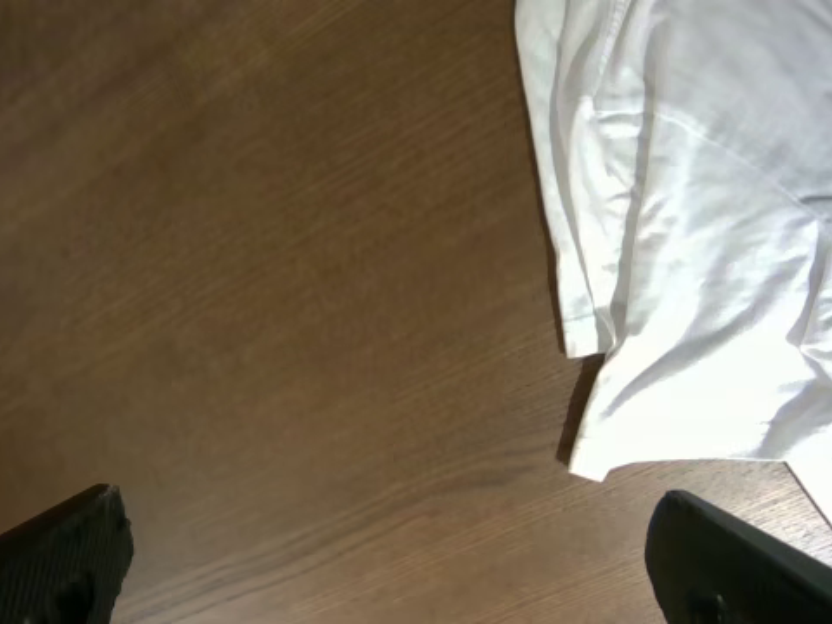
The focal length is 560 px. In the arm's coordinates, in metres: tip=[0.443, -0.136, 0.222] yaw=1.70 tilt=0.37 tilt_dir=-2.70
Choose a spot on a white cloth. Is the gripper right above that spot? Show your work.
White cloth: pixel (742, 130)
Spot straight below the gripper: (437, 339)
Gap right in the picture: about 0.153 m
Gap up in the picture: about 0.112 m
Picture right, in the arm's axes = (cos(yaw), sin(yaw)) = (cos(1.70), sin(1.70)) = (-0.129, 0.992)
Picture up, in the arm's axes = (-sin(yaw), cos(yaw)) = (-0.992, -0.129)
Move = gap right * picture right + gap up * picture up = 0.153 * (-0.129, 0.992) + 0.112 * (-0.992, -0.129) = (-0.131, 0.137) m
New position = tip + move = (0.443, -0.136) + (-0.131, 0.137) = (0.312, 0.001) m
Length of the move = sqrt((-0.131)^2 + 0.137^2) = 0.190 m
Lined up (within 0.02 m)? 0.190 >= 0.02, so no
